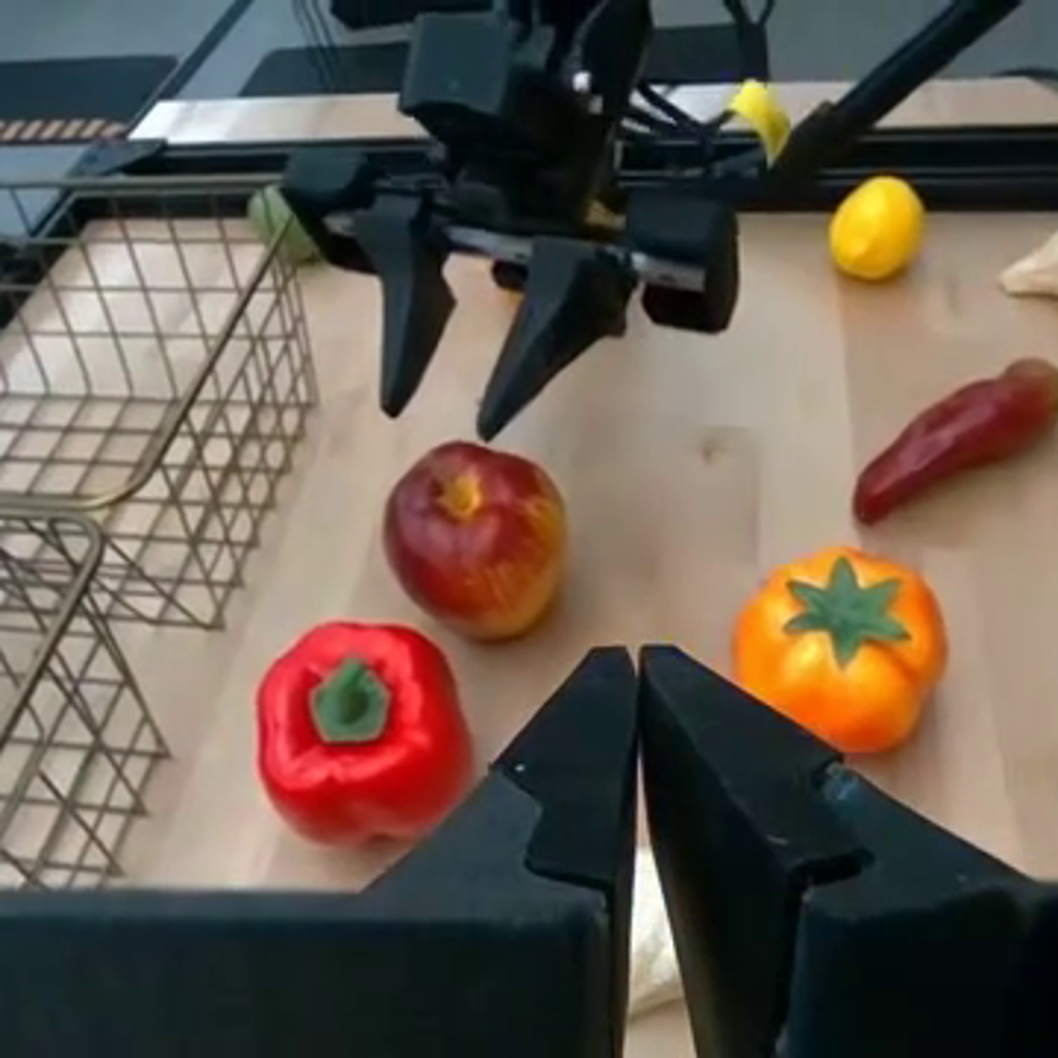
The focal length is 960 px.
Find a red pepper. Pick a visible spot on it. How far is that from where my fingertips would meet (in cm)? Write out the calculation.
Where the fingertips would meet: at (627, 703), depth ~ 11.0 cm
Red pepper: at (365, 747), depth ~ 32.4 cm
Ahead = object depth - fingertip depth = 32.4 - 11.0 = 21.4 cm
Right of the fingertips ~ -6.9 cm
Down from the fingertips ~ 5.3 cm
Straight-line distance = sqrt(ahead**2 + right**2 + down**2) = sqrt(21.4**2 + (-6.9)**2 + 5.3**2) = 23.1 cm
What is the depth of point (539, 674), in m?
0.41
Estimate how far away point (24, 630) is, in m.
0.46
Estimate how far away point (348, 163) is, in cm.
38.7
